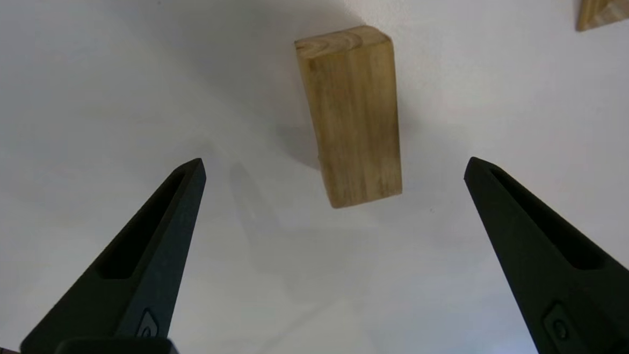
| sensor-to-arched block near <352, 118> distance (cm) | 12 |
| nearest to cam (the spot at <420, 71>|the spot at <558, 311>) | spot at <558, 311> |
| proximity winner the spot at <114, 115> vs the spot at <391, 280> | spot at <114, 115> |
| the spot at <339, 168> depth value (cm) | 13 |
| the spot at <572, 39> observed depth (cm) | 14 |
| the arched block near <352, 118> to the spot at <420, 71> straight line (cm) | 5 |
